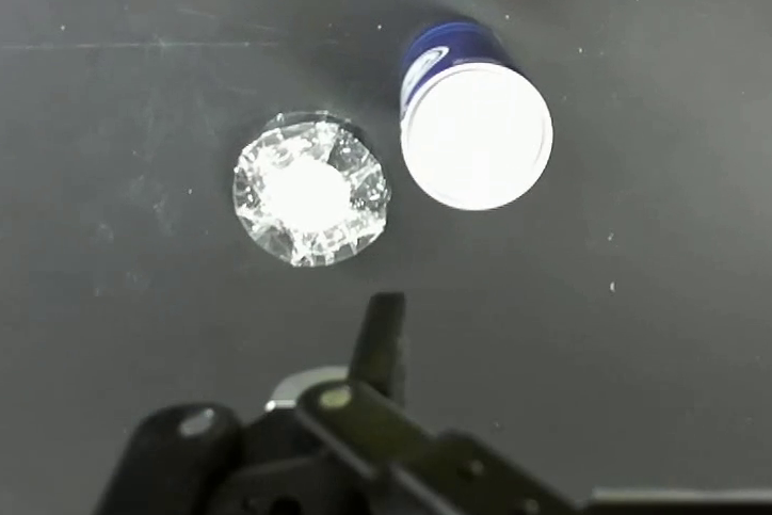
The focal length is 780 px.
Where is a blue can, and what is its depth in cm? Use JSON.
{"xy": [475, 109], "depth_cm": 26.9}
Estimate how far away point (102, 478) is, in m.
0.440
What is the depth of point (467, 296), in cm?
41.8
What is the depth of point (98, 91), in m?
0.356
